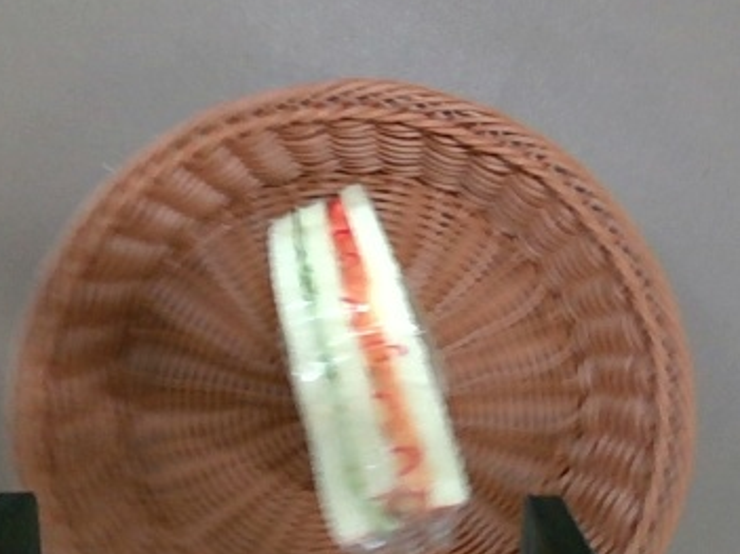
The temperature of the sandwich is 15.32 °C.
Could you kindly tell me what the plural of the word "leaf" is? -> The plural of "leaf" is "leaves".
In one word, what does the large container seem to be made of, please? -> Wicker
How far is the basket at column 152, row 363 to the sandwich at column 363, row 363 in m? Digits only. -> 0.131
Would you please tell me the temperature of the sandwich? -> The temperature of the sandwich is 15.32 °C.
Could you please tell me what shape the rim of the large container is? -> Round, roughly circular
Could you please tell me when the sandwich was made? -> I'm sorry, but I can't tell from the photo when it was made.
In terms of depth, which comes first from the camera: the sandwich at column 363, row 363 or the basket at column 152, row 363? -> sandwich
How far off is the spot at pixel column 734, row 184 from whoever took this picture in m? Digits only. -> 0.402
